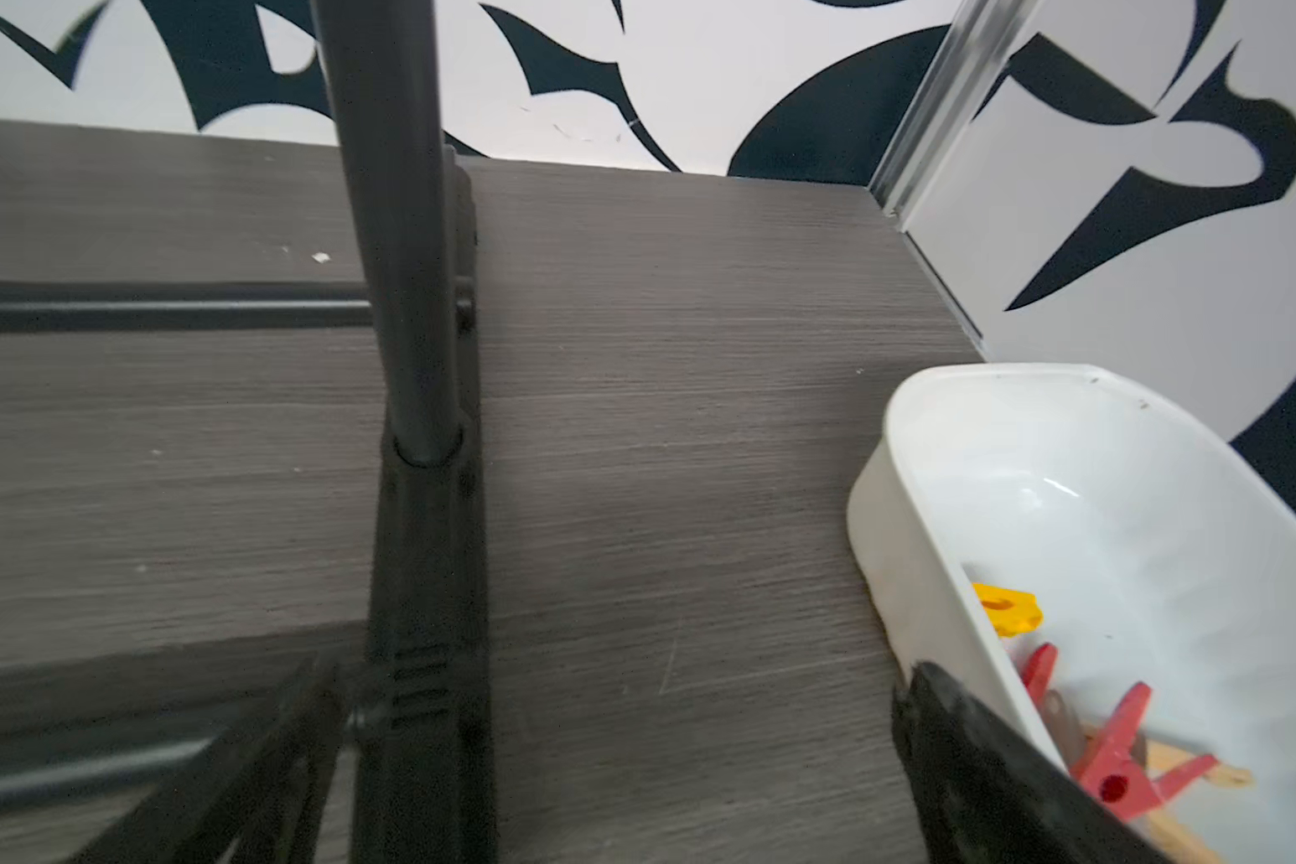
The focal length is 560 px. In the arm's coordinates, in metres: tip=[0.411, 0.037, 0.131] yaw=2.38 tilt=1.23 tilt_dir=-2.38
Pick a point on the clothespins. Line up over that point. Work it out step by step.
Clothespins: pixel (1117, 754)
Going straight down, the gripper lands at: (597, 805)
Gap right in the picture: about 0.181 m
Gap up in the picture: about 0.017 m
Picture right, in the arm's axes = (cos(yaw), sin(yaw)) = (cos(2.38), sin(2.38)) = (-0.724, 0.690)
Picture up, in the arm's axes = (-sin(yaw), cos(yaw)) = (-0.690, -0.724)
Move = gap right * picture right + gap up * picture up = 0.181 * (-0.724, 0.690) + 0.017 * (-0.690, -0.724) = (-0.143, 0.113) m
Goal = tip + move = (0.411, 0.037) + (-0.143, 0.113) = (0.268, 0.150) m
Length of the move = sqrt((-0.143)^2 + 0.113^2) = 0.182 m
Lined up already (within 0.02 m)? 0.182 >= 0.02, so no
